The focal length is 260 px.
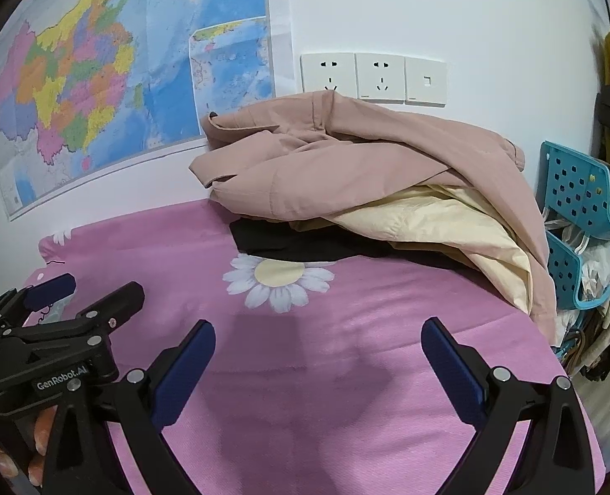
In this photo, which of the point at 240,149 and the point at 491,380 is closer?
the point at 491,380

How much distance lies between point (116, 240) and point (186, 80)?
30.8 centimetres

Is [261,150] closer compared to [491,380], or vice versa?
[491,380]

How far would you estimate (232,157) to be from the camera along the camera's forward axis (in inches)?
11.50

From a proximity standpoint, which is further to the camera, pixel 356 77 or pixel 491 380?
pixel 356 77

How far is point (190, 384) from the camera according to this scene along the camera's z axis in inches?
3.18

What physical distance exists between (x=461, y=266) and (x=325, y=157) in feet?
0.719

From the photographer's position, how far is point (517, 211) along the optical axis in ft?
0.701

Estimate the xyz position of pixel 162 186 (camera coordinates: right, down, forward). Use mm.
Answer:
(-256, -111, 398)

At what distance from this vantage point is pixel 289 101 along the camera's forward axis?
295 millimetres

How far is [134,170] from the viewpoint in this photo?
0.369 meters

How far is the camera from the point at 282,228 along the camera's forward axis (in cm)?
33.0

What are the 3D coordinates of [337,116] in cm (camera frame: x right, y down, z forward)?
(3.9, -16.9, 29.6)

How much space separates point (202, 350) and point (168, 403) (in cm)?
3.2

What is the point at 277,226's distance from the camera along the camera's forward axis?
0.332m

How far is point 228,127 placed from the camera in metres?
0.298

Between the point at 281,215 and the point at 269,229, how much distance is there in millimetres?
71
